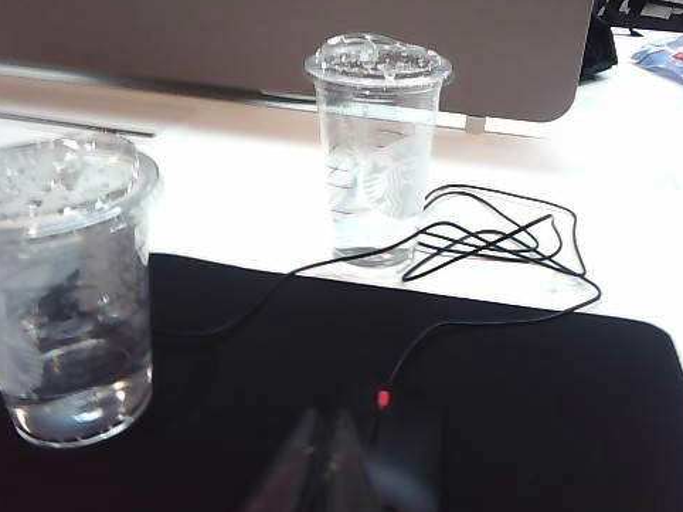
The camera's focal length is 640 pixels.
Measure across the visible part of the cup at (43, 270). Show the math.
Real span ≈ 14.1 cm
Opposite edges: (43, 139), (43, 446)
Span in the image = 446 − 139 = 307 px
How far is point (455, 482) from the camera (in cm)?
29.1
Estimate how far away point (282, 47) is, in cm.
72.3
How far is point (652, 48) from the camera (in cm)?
103.3
